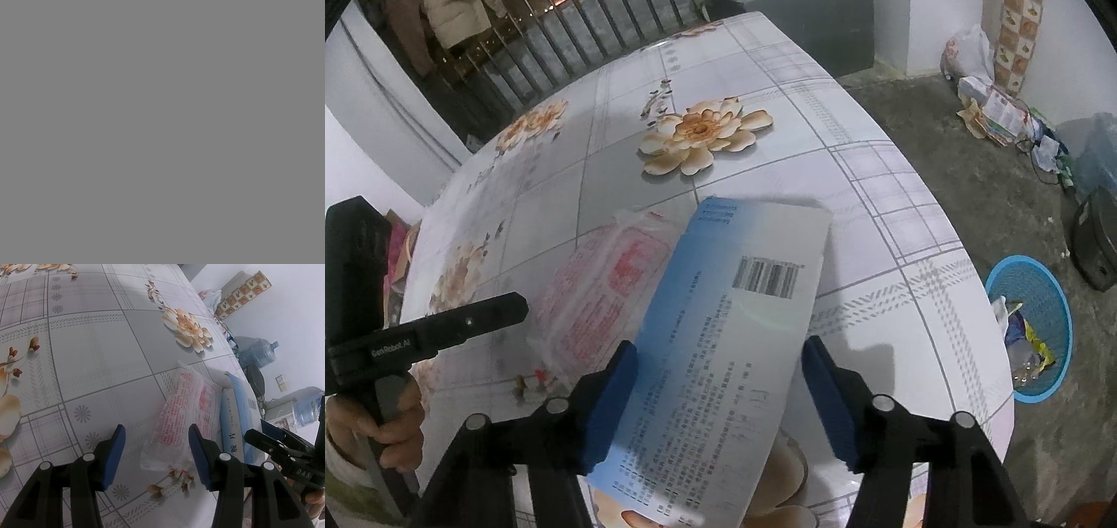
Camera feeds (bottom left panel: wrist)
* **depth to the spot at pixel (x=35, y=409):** 9.1 centimetres
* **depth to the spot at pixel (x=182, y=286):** 30.4 centimetres
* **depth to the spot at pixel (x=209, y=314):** 32.3 centimetres
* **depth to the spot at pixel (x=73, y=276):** 14.6 centimetres
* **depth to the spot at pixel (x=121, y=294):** 18.5 centimetres
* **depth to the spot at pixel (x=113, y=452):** 8.7 centimetres
